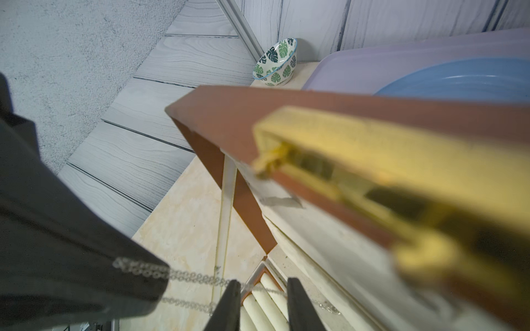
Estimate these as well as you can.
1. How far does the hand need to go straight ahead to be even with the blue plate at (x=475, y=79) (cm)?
17.2 cm.
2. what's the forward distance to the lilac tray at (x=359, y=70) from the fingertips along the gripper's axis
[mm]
315 mm.
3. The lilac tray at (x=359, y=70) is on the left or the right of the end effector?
Right.
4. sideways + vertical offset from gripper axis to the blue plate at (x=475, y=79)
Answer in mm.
Right by 239 mm; up by 86 mm.
